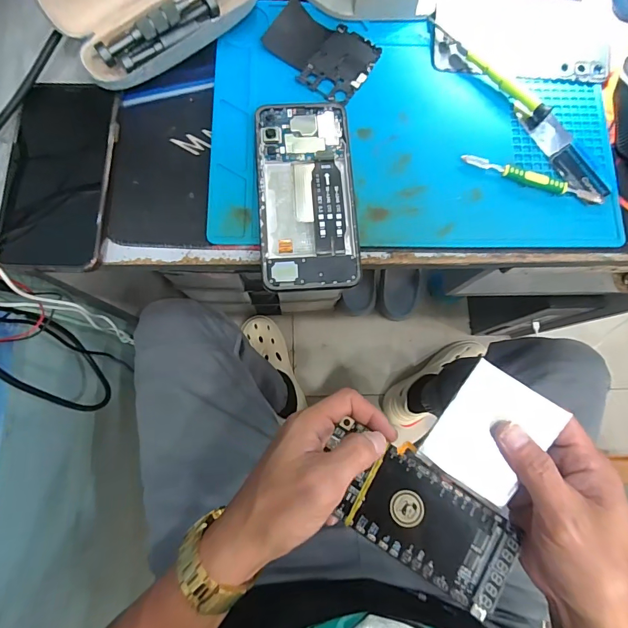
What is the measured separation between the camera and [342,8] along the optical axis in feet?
1.143

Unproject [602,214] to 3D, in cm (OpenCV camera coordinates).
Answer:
(24.1, -8.3, 33.1)

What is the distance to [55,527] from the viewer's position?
18.41 inches

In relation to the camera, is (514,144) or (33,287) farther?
(33,287)

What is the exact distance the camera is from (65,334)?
46.5 centimetres

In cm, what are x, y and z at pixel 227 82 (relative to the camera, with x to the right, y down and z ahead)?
(-7.4, -19.9, 34.0)

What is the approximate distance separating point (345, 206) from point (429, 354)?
0.800m

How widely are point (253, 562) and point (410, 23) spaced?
442mm

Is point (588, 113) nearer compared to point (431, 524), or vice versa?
point (431, 524)

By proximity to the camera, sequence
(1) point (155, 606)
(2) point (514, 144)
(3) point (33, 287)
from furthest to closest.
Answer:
(3) point (33, 287) → (2) point (514, 144) → (1) point (155, 606)

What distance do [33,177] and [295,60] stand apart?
267 mm

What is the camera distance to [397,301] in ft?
3.324

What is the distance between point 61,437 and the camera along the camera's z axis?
48.7cm

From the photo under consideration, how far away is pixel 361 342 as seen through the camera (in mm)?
1004

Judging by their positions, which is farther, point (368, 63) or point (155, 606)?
point (368, 63)

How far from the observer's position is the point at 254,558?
0.239 metres

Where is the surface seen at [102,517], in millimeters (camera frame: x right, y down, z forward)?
(-303, 292, 567)

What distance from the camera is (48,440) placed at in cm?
46.2

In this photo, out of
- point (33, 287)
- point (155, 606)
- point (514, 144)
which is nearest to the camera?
point (155, 606)

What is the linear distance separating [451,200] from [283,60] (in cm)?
19.0

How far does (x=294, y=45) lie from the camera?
1.136 feet

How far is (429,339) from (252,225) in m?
0.813
